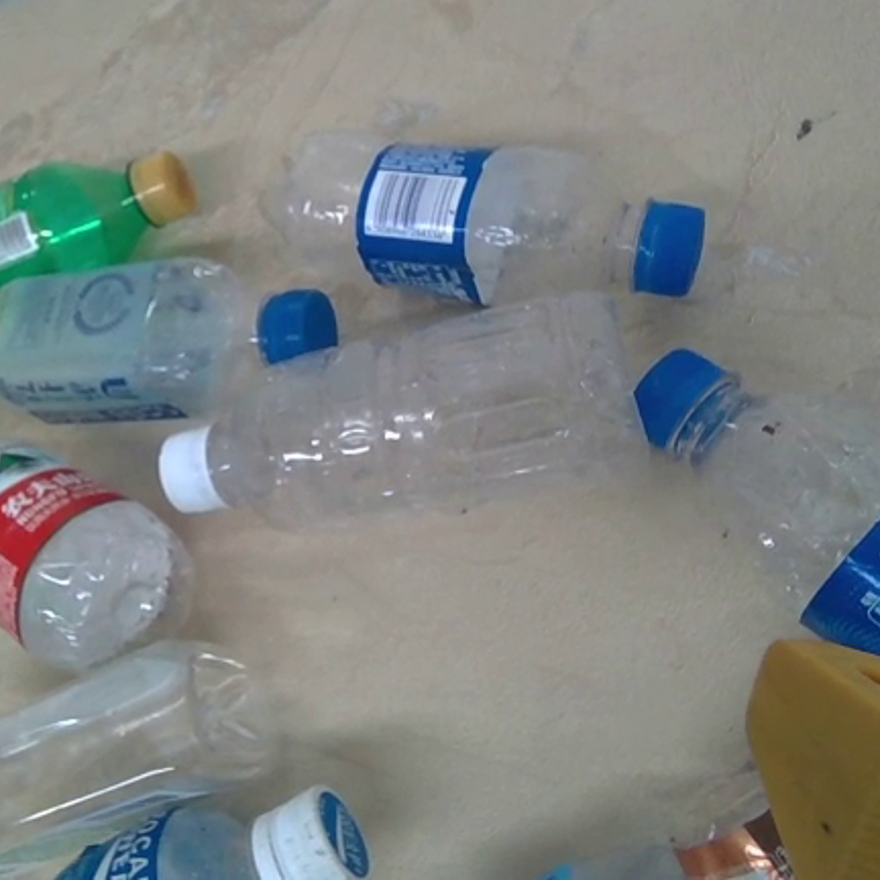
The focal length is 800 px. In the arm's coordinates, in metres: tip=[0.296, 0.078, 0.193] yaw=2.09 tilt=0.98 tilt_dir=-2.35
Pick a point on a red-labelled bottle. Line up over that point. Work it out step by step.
Red-labelled bottle: pixel (19, 524)
Spot straight below the gripper: (566, 745)
Offset right in the image ≈ -0.165 m
Offset up in the image ≈ 0.068 m
Image right, in the arm's axes = (cos(yaw), sin(yaw)) = (cos(2.09), sin(2.09)) = (-0.496, 0.868)
Image up, in the arm's axes = (-sin(yaw), cos(yaw)) = (-0.868, -0.496)
Move = offset right × image right + offset up × image up = -0.165 × (-0.496, 0.868) + 0.068 × (-0.868, -0.496) = (0.023, -0.177) m
Target = tip + move = (0.296, 0.078) + (0.023, -0.177) = (0.319, -0.099) m
Length of the move = √(0.023² + (-0.177)²) = 0.178 m
Lined up to begin with (within 0.02 m)? 0.178 ≥ 0.02, so no
